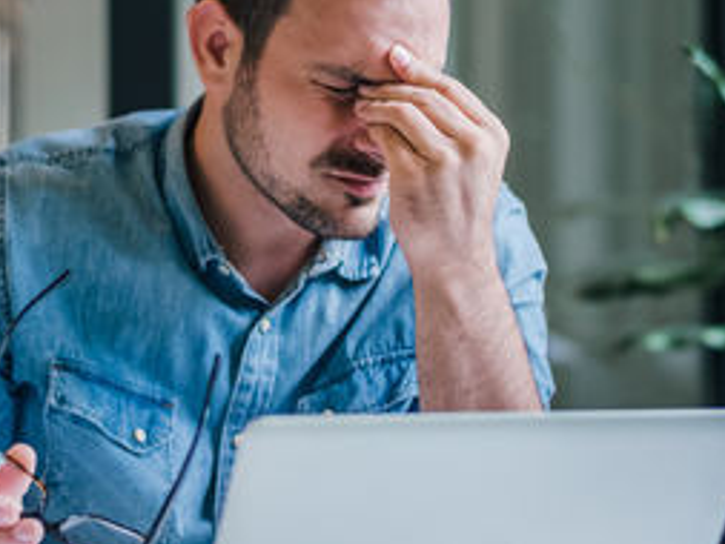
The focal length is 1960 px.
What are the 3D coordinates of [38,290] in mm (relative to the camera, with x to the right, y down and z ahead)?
(-307, 17, 1876)

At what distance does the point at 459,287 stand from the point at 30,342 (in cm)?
41

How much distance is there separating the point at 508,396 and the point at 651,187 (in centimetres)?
160

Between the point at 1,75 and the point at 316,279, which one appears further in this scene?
the point at 1,75

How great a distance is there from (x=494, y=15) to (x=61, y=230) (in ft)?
5.28

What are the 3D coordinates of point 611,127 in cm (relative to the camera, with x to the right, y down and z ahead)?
(43, -25, 339)

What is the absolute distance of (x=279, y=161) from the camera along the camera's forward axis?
6.29 ft

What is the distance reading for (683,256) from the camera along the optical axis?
3.41 metres

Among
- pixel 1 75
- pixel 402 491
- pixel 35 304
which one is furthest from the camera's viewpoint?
pixel 1 75

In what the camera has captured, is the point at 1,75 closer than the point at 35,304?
No

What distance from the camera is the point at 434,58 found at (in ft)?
6.38

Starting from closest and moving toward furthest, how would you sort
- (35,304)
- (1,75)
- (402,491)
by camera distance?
(402,491) → (35,304) → (1,75)

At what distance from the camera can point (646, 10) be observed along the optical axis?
3395 mm

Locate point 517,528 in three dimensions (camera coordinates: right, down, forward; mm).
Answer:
(97, 161, 1243)

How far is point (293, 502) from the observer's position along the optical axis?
46.9 inches

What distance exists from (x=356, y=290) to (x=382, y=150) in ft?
0.51

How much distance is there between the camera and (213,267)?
6.26 feet

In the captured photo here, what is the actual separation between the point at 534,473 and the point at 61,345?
29.6 inches

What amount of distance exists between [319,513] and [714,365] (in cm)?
228

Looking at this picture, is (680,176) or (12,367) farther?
(680,176)

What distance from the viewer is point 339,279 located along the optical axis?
196 cm

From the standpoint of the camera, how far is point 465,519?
1229 mm

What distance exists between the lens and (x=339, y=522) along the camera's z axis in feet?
3.95
